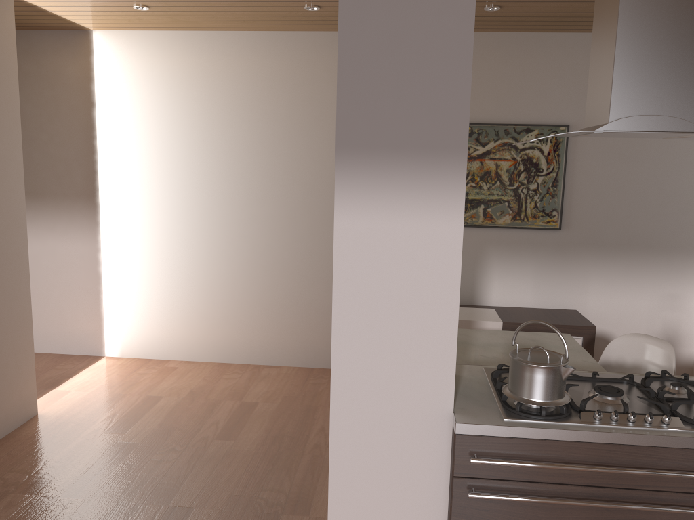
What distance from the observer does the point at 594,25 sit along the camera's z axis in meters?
2.00

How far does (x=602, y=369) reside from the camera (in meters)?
2.85

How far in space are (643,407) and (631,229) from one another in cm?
299

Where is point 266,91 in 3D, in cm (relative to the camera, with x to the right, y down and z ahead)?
(-63, -133, 473)

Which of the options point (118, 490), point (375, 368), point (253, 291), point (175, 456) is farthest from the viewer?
point (253, 291)

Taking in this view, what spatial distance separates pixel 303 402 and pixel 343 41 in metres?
3.03

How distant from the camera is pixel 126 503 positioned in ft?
9.79

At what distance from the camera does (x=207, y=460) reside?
135 inches

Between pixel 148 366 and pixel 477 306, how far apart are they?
2.74 m

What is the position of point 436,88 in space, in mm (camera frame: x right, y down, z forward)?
(265, -511, 1788)

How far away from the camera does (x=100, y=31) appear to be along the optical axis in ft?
15.7

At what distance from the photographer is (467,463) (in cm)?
188

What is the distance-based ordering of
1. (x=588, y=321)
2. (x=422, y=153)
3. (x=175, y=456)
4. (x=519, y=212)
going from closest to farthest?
(x=422, y=153), (x=175, y=456), (x=588, y=321), (x=519, y=212)

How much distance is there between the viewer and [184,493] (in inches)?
122

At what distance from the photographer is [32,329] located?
3.90 m

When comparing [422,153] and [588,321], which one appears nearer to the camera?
[422,153]

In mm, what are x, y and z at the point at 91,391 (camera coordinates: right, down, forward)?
(-1872, 967, 4409)

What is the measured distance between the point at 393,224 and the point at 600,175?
3316mm

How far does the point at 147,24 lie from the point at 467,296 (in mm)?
3238

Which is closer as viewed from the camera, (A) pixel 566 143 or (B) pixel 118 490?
(B) pixel 118 490

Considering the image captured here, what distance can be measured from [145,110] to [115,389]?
221 centimetres

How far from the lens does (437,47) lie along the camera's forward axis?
1.77 meters

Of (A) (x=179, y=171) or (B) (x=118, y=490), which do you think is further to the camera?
(A) (x=179, y=171)
